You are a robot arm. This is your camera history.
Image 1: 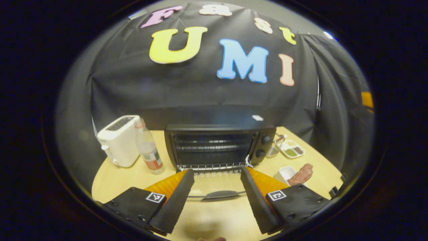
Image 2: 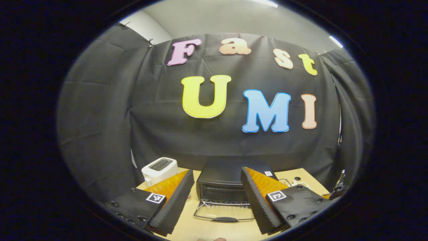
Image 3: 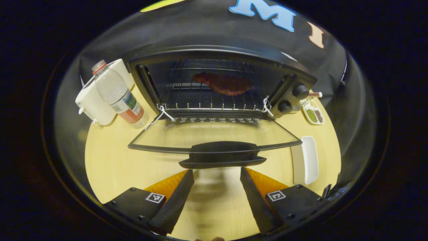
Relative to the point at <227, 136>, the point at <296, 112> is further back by 7.1 cm.
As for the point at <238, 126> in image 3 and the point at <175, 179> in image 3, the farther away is the point at <238, 126> in image 3.
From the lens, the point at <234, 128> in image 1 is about 29.8 cm away.
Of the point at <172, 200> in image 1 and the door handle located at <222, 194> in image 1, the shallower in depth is the point at <172, 200> in image 1.
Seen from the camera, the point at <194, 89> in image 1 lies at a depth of 56.8 cm.
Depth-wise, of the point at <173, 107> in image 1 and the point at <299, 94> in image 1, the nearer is the point at <173, 107> in image 1.
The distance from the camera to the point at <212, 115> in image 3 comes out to 24.0 cm.
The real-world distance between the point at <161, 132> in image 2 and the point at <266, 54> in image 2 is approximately 109.1 cm.
